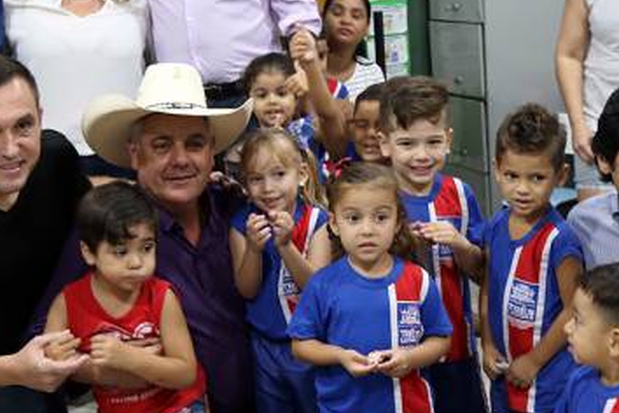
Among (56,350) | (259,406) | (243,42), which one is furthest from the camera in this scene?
(243,42)

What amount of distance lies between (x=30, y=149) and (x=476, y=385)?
45.2 inches

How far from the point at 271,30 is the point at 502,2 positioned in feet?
7.10

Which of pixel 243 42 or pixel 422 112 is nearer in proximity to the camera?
pixel 422 112

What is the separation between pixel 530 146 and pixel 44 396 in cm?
129

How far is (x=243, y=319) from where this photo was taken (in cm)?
261

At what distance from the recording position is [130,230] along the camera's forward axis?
2.23m

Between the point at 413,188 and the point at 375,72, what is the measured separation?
1429 mm

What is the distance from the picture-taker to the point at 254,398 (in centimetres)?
268

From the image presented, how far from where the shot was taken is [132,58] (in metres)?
2.98

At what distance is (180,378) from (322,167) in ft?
3.35

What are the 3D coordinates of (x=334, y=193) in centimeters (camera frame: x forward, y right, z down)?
(225, 5, -3)

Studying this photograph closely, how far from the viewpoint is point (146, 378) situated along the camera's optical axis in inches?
89.2

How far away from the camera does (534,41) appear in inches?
206

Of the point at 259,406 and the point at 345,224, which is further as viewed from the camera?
the point at 259,406

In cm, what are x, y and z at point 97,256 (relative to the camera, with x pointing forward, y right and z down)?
(227, -45, 10)

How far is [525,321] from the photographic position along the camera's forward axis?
7.63 ft

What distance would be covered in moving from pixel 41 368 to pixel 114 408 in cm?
27

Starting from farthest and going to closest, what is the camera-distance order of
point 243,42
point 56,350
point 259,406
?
point 243,42 > point 259,406 > point 56,350

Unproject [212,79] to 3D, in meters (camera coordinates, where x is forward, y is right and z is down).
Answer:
(3.16, -0.28, -0.37)

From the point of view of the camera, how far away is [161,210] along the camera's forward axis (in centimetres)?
248

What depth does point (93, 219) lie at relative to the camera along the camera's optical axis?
2.25 m

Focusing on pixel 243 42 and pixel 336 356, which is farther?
pixel 243 42
